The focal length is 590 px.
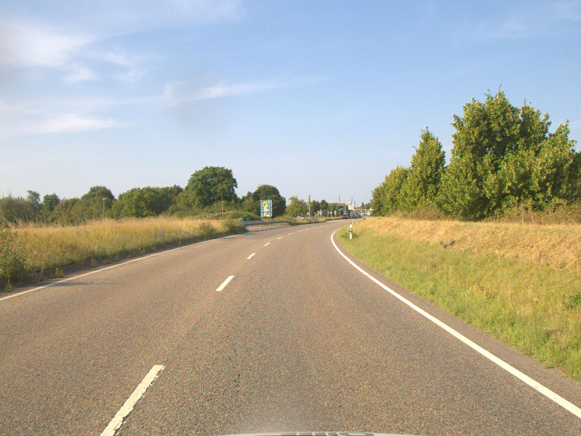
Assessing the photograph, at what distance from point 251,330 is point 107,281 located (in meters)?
6.40

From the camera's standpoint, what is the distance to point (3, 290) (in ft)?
37.3

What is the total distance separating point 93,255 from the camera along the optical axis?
1775cm

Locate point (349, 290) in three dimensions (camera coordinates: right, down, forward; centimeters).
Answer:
(121, 143, 1215)

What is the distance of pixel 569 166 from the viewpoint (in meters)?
22.2

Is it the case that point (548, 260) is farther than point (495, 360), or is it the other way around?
point (548, 260)

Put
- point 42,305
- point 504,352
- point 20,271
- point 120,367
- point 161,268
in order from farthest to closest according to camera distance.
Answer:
point 161,268
point 20,271
point 42,305
point 504,352
point 120,367

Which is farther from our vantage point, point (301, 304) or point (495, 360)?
point (301, 304)

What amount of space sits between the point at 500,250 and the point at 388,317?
4797 mm

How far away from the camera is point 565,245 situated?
35.2ft

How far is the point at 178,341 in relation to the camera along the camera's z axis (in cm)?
711

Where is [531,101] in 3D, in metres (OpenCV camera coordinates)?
(9.79, -4.50, 23.70)

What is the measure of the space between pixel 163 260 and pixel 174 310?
33.0 ft

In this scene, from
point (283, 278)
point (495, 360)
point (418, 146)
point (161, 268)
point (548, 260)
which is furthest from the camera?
point (418, 146)

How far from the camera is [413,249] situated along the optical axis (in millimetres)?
18281

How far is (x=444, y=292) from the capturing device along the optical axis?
10858 millimetres

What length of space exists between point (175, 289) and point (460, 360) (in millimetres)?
7065

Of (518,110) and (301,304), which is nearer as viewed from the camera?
(301,304)

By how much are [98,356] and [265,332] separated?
7.49 ft

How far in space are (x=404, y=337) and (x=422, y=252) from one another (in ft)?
31.7

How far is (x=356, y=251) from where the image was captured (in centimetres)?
2328

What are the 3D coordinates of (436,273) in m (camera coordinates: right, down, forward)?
(3.51, 1.27, 14.06)

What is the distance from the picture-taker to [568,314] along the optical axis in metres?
8.10
